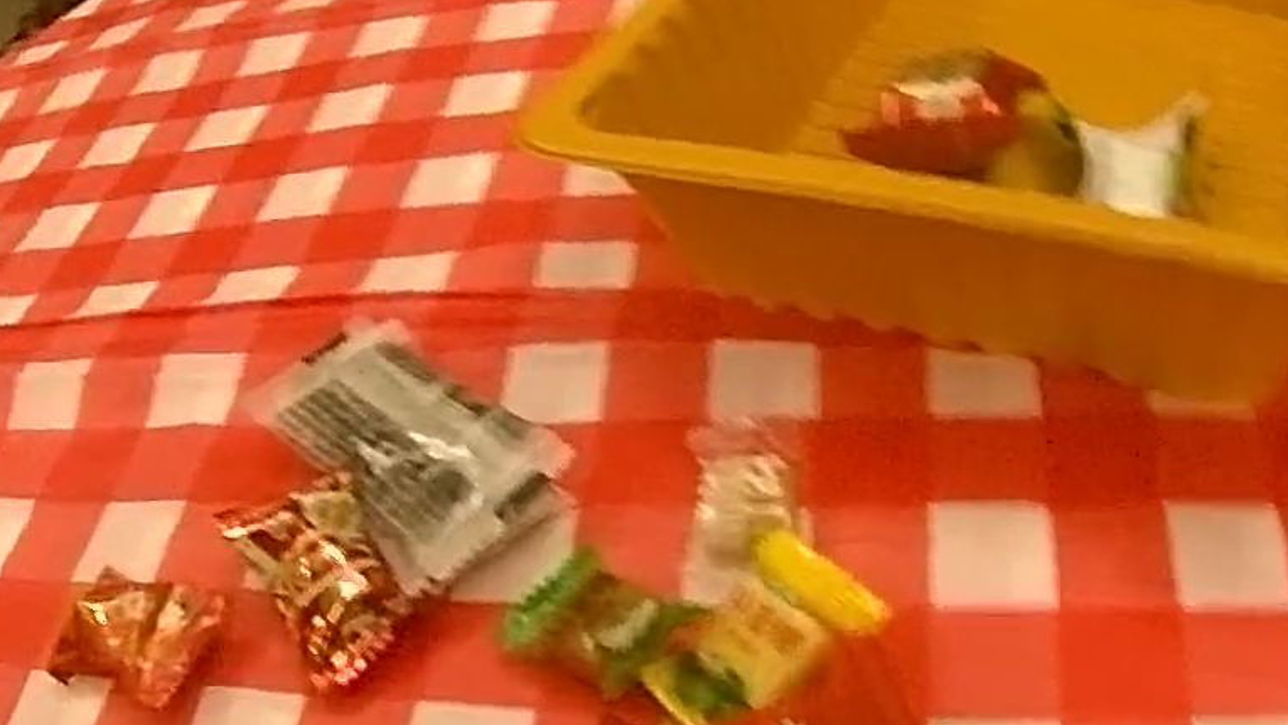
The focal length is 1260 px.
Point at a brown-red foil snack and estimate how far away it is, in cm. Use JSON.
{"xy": [307, 547], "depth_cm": 28.5}
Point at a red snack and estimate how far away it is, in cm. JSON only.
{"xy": [139, 638], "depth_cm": 28.3}
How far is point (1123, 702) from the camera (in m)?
0.241
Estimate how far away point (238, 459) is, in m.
0.339
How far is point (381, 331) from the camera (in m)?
0.345
